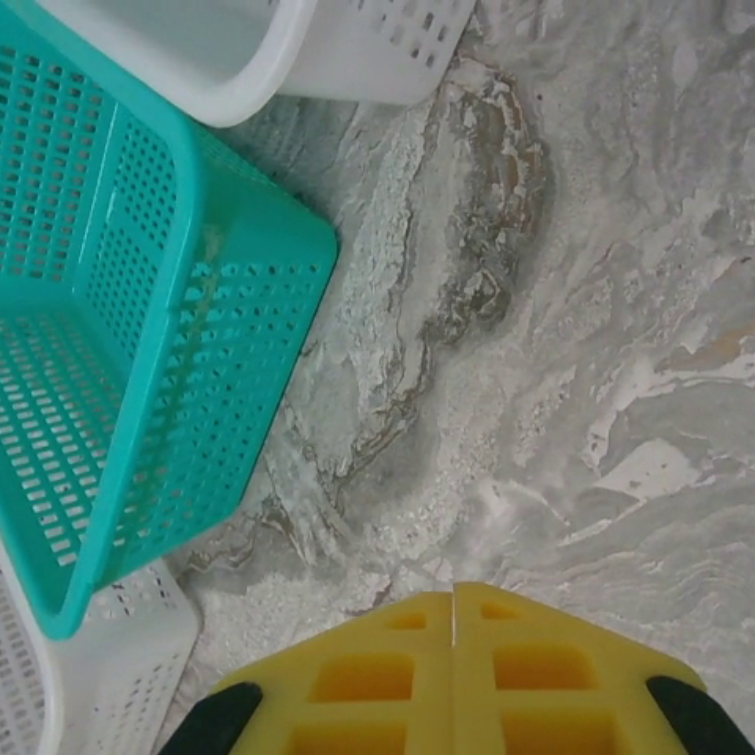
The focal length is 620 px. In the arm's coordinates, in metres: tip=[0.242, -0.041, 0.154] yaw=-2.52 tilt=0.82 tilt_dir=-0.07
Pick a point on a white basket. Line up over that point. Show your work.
White basket: at (217, 55)
Where the gripper would land: (725, 494)
Offset right in the picture ≈ -0.144 m
Offset up in the picture ≈ 0.161 m
Picture right, in the arm's axes = (cos(yaw), sin(yaw)) = (cos(-2.52), sin(-2.52)) = (-0.813, -0.582)
Picture up, in the arm's axes = (-sin(yaw), cos(yaw)) = (0.582, -0.813)
Move = offset right × picture right + offset up × picture up = -0.144 × (-0.813, -0.582) + 0.161 × (0.582, -0.813) = (0.211, -0.047) m
New position = tip + move = (0.242, -0.041) + (0.211, -0.047) = (0.453, -0.088) m
Length of the move = √(0.211² + (-0.047)²) = 0.216 m
Already lined up (within 0.02 m)? 0.216 ≥ 0.02, so no
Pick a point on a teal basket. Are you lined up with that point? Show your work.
Teal basket: at (134, 282)
Where the gripper would land: (725, 494)
Offset right in the picture ≈ -0.401 m
Offset up in the picture ≈ 0.125 m
Picture right, in the arm's axes = (cos(yaw), sin(yaw)) = (cos(-2.52), sin(-2.52)) = (-0.813, -0.582)
Picture up, in the arm's axes = (-sin(yaw), cos(yaw)) = (0.582, -0.813)
Move = offset right × picture right + offset up × picture up = -0.401 × (-0.813, -0.582) + 0.125 × (0.582, -0.813) = (0.399, 0.132) m
New position = tip + move = (0.242, -0.041) + (0.399, 0.132) = (0.641, 0.091) m
Length of the move = √(0.399² + 0.132²) = 0.420 m
Lined up (within 0.02 m)? 0.420 ≥ 0.02, so no
